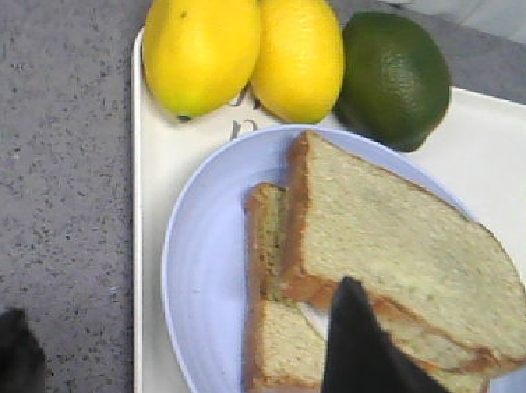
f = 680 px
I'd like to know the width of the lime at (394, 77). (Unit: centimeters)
6.5
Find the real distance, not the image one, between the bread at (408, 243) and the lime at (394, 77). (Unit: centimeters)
11.0
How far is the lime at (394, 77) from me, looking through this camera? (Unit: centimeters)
39.7
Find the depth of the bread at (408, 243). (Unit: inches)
13.3
